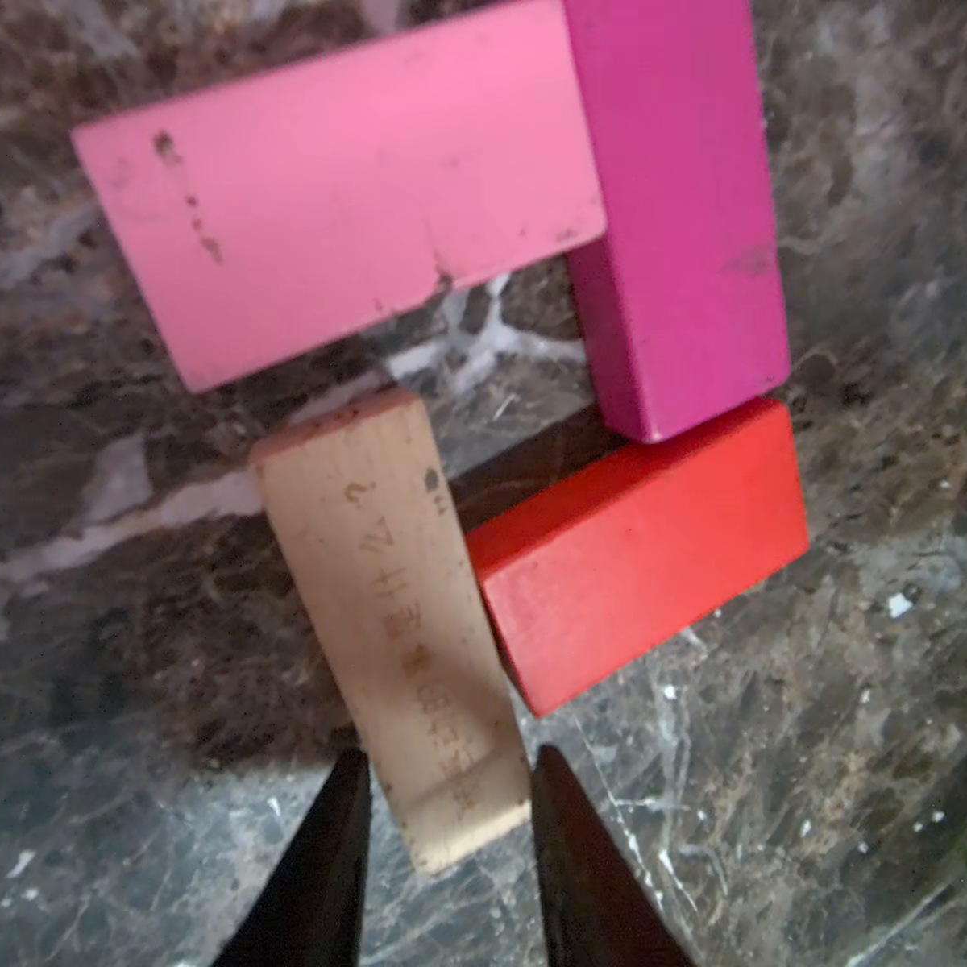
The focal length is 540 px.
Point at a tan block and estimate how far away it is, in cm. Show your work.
Position in the image: (396, 618)
Endpoints: (326, 658), (484, 607)
Size in pixels = sqrt((484 - 326)^2 + (658 - 607)^2) = 166 px
Actual size ≈ 2.5 cm
Depth = focal length * actual size / size in pixels = 540 * 2.5 / 166 = 8.1 cm
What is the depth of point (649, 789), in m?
0.126
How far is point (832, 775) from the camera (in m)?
0.144
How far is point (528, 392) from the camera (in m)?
0.095
